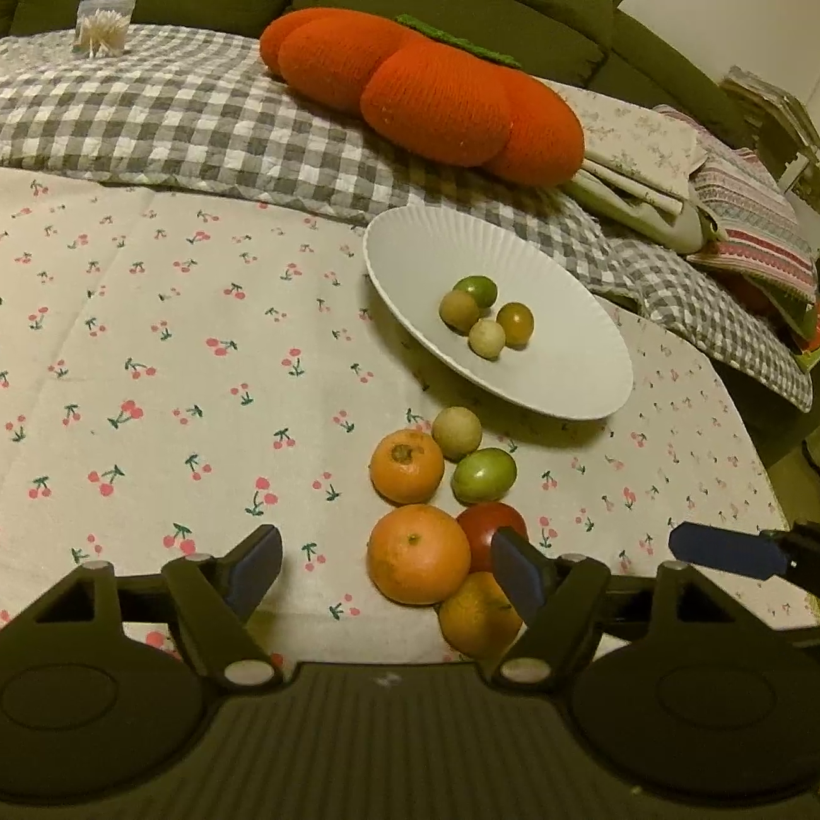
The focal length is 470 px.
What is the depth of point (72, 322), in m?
0.21
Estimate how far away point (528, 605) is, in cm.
11.3
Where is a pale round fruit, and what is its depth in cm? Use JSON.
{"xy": [457, 434], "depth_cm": 23.6}
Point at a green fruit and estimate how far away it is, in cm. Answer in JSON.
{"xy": [486, 474], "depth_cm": 22.4}
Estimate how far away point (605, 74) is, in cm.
66.7
